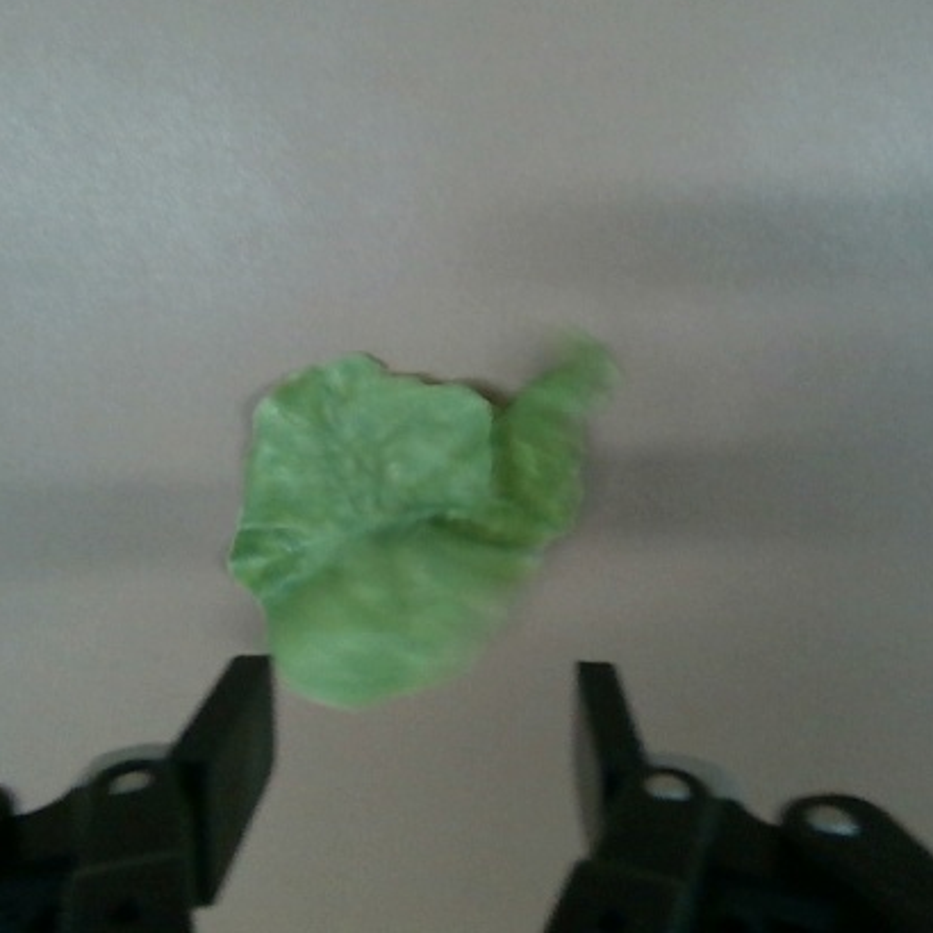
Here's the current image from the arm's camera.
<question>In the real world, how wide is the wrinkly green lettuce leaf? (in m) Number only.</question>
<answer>0.115</answer>
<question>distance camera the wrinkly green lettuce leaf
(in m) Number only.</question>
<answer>0.300</answer>
